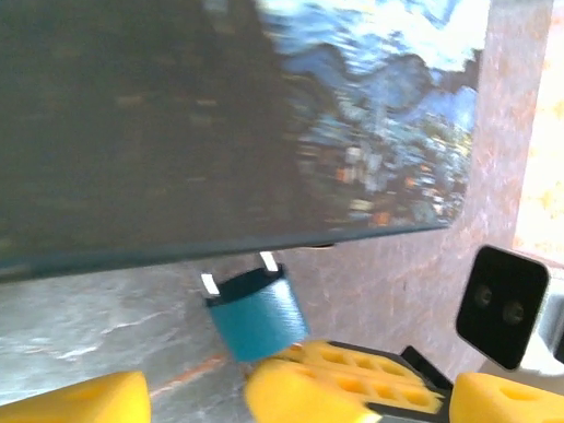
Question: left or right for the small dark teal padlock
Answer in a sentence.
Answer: Compared with the jaws, the small dark teal padlock is off to the left.

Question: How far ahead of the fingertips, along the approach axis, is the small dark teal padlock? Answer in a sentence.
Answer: Ignoring sideways offset, the small dark teal padlock is ahead of the fingertips along the gripper's axis by 3 cm.

